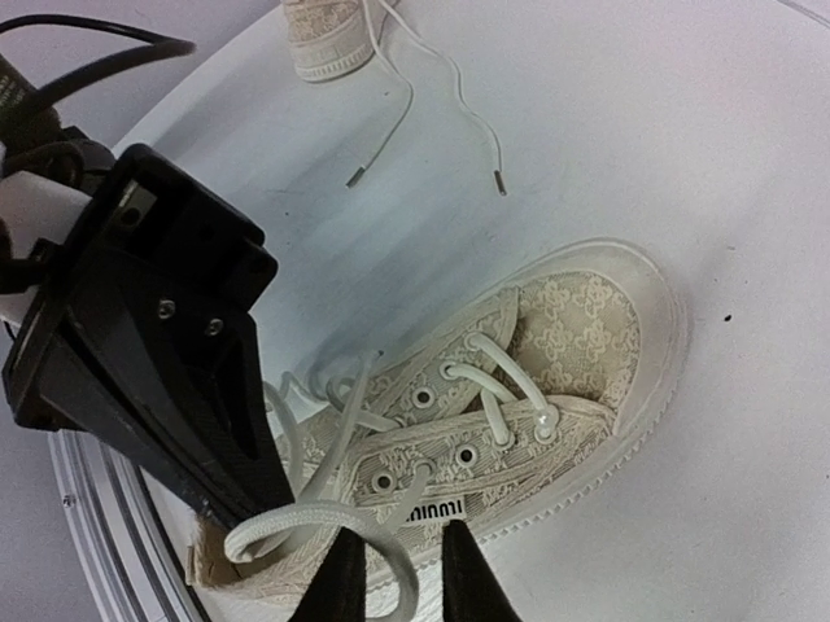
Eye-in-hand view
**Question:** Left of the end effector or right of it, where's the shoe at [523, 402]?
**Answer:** Right

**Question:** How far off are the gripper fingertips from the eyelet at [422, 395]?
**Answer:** About 8.1 centimeters

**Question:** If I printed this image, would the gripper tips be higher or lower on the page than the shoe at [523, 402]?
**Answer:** Lower

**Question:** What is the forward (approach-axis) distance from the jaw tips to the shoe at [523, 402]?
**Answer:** About 7.0 centimeters

